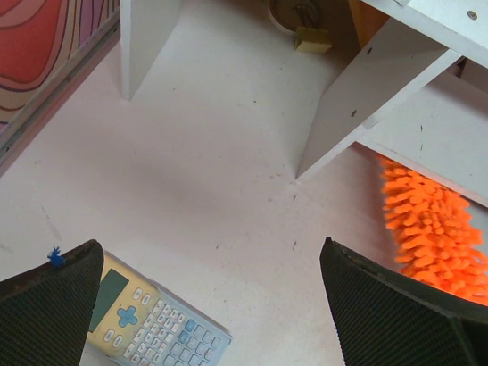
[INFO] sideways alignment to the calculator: 0.040 meters to the left
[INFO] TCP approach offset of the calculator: 0.032 meters
